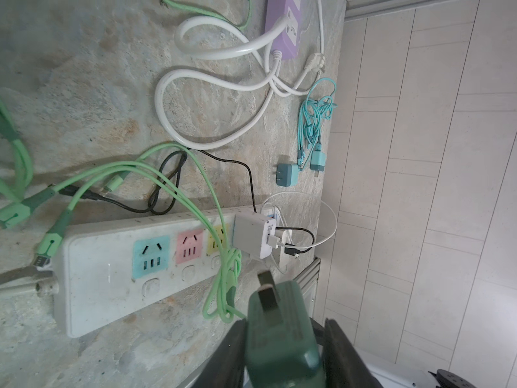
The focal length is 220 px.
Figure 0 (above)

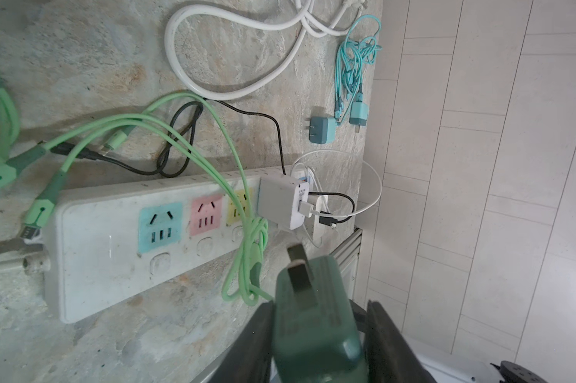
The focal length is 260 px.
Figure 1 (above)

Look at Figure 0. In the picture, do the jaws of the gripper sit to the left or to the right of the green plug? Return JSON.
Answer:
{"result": "right"}
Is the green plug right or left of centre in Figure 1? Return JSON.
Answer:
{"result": "left"}
